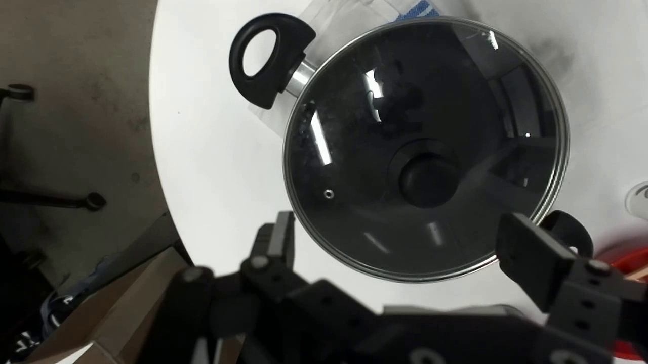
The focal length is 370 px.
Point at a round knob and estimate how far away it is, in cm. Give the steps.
Location: (428, 181)
Edges: (402, 170), (454, 192)
Size in pixels = √((454 − 402)² + (192 − 170)²) = 56 px
True size ≈ 4.3 cm
Distance = focal length × true size ÷ size in pixels = 370 × 4.3 ÷ 56 = 28.4 cm
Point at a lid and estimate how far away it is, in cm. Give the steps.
Location: (426, 139)
Edges: (318, 243), (528, 55)
Size in pixels = √((528 − 318)² + (243 − 55)²) = 282 px
True size ≈ 24.5 cm
Distance = focal length × true size ÷ size in pixels = 370 × 24.5 ÷ 282 = 32.1 cm
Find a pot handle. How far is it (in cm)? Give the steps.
Location: (259, 86)
Edges: (235, 35), (293, 72)
Size in pixels = √((293 − 235)² + (72 − 35)²) = 69 px
True size ≈ 5.5 cm
Distance = focal length × true size ÷ size in pixels = 370 × 5.5 ÷ 69 = 29.5 cm
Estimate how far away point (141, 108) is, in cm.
112.2
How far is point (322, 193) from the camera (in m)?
0.346
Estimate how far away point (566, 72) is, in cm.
39.2
